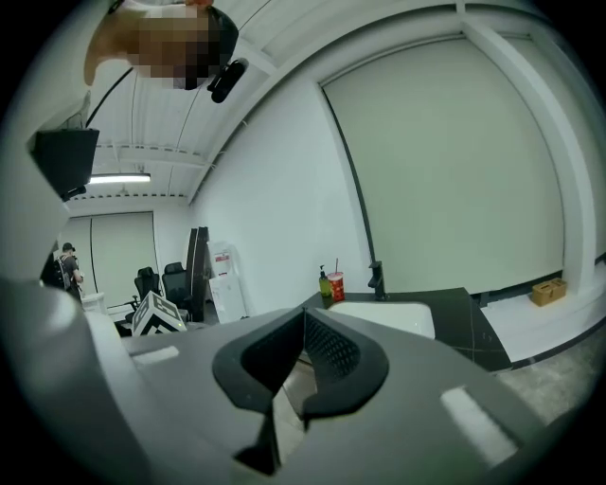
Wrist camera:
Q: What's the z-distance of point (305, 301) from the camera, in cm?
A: 77.0 centimeters.
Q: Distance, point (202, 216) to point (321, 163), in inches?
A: 106.2 inches.
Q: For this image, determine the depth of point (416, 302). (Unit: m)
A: 0.479 meters.
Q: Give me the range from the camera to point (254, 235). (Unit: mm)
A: 1401 millimeters.
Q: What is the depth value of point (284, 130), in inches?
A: 41.6 inches.
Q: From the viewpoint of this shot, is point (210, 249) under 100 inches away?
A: Yes.
